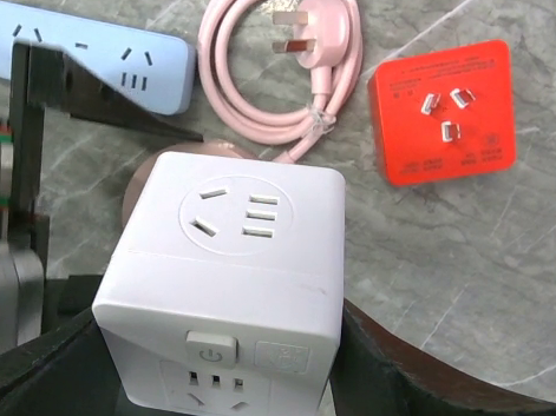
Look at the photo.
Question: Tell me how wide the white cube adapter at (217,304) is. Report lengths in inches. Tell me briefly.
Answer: It's about 2.2 inches across.

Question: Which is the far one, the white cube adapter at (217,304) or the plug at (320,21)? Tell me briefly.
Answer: Looks like the plug.

